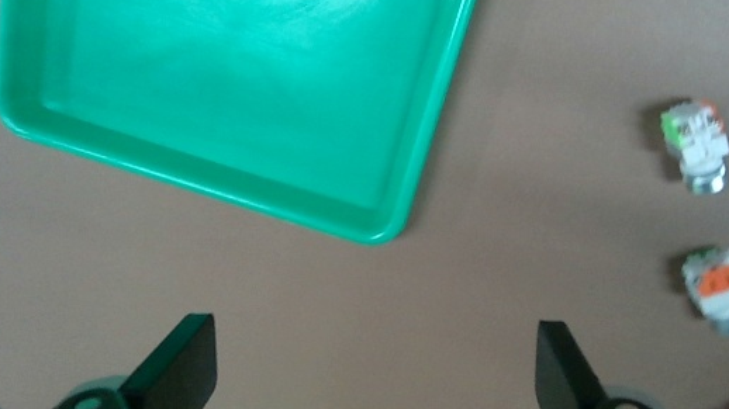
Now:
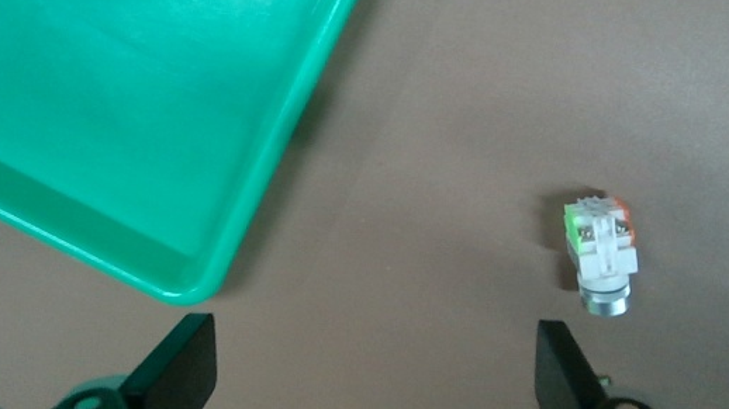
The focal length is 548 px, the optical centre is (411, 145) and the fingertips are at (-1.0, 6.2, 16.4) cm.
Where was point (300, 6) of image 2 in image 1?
[430, 0]
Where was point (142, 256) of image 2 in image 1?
[339, 213]
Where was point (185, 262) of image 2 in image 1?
[371, 213]
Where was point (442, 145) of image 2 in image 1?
[556, 86]
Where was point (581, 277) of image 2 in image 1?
[685, 165]
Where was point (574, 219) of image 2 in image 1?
[673, 122]
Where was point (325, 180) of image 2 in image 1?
[469, 130]
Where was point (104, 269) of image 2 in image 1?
[316, 226]
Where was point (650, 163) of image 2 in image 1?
[725, 69]
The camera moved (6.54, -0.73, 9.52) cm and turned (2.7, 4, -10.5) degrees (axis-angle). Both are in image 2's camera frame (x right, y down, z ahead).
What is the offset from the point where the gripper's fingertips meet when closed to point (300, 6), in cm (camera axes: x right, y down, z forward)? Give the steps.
Match in image 1: (430, 0)
Lens distortion: small
With the camera's turn undone = (430, 0) rotated by (-2.7, -4, 10.5) degrees = (415, 30)
Shift in x = 415 - 300 = 115 px
Pixels from centre = 415 - 411 = 4 px
Depth = (focal length * move right - pixels from centre * move ahead) / shift = (548 * 6.54 - 4 * 9.52) / 115 = (3583.92 - 38.08) / 115 = 3545.84 / 115 = 30.8 cm
Right of the camera = (x - centre x) * depth / focal length = (300 - 411) * 30.8 / 548 = -6.2 cm
Down from the camera = (y - centre y) * depth / focal length = (6 - 145) * 30.8 / 548 = -7.8 cm
From the fingertips = (right, down, depth) - fingertips = (-6.2, -7.8, 30.8) - (-1.0, 6.2, 16.4) = (-5.2, -14.0, 14.4) cm
Between the fingers? no
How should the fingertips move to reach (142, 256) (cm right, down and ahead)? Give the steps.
Match in image 1: (339, 213)
Lens distortion: small
With the camera's turn undone = (339, 213) rotated by (-2.7, -4, 10.5) degrees = (285, 222)
Shift in x = 285 - 142 = 143 px
Pixels from centre = 285 - 411 = -126 px
Depth = (focal length * move right - pixels from centre * move ahead) / shift = (548 * 6.54 - (-126) * 9.52) / 143 = (3583.92 - (-1199.52)) / 143 = 4783.44 / 143 = 33.5 cm
Right of the camera ≈ -16.5 cm
Down from the camera ≈ 6.9 cm
From the fingertips = (right, down, depth) - fingertips = (-16.5, 6.9, 33.5) - (-1.0, 6.2, 16.4) = (-15.5, 0.7, 17.1) cm
Between the fingers? no
